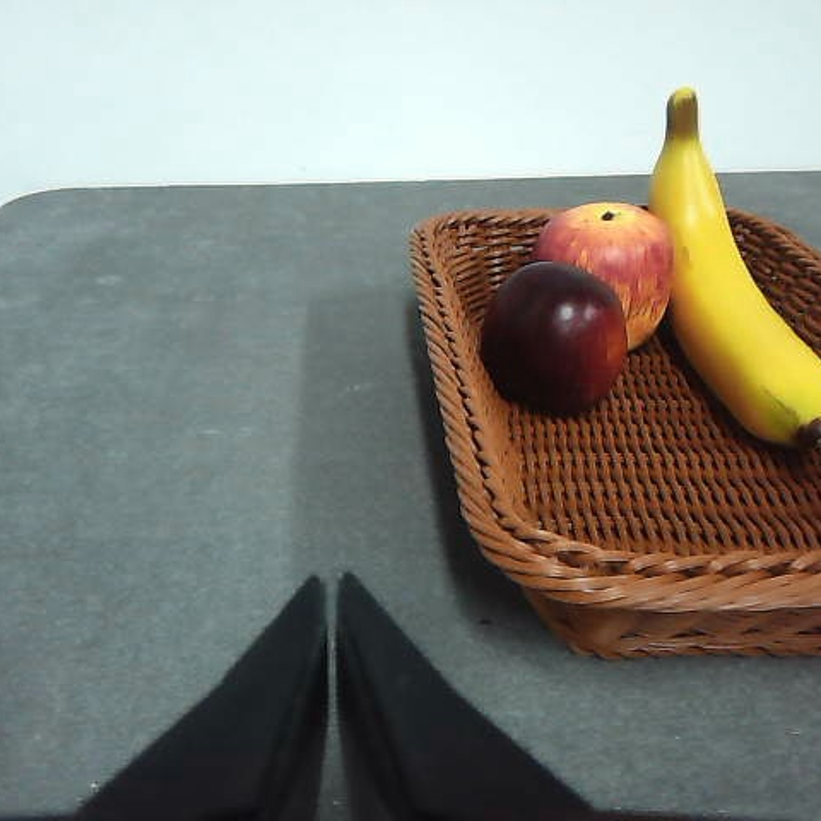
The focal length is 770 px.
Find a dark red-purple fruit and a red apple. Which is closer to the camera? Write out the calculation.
Dark red-purple fruit: at (553, 337), depth: about 32.4 cm
Red apple: at (614, 240), depth: about 36.1 cm
Compare the depths: 32.4 < 36.1
Closer to the camera: dark red-purple fruit
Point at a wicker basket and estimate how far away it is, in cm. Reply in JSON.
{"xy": [655, 531], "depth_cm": 28.9}
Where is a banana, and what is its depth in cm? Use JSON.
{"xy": [761, 372], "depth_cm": 31.5}
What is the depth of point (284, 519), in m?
0.315
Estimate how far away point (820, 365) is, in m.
0.313
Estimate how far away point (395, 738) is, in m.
0.077
